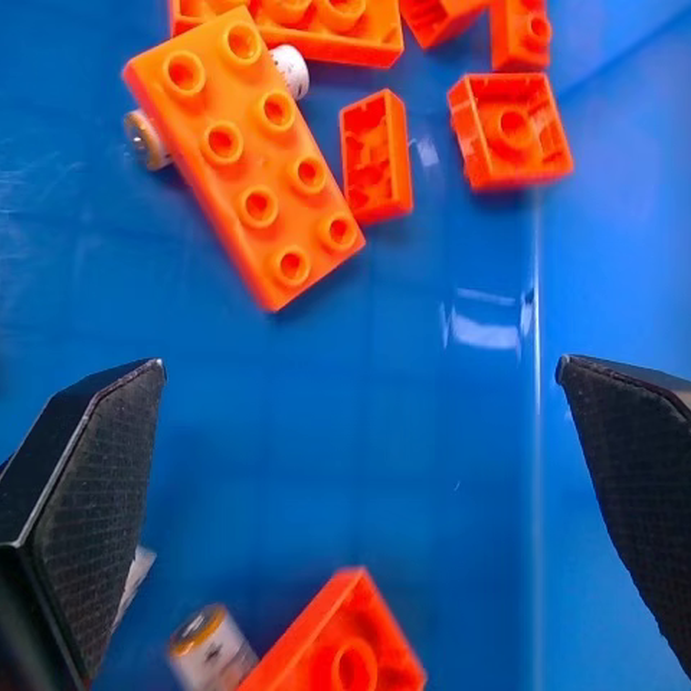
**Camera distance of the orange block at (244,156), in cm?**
~13.3 centimeters.

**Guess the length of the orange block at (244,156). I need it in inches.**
~2.5 inches.

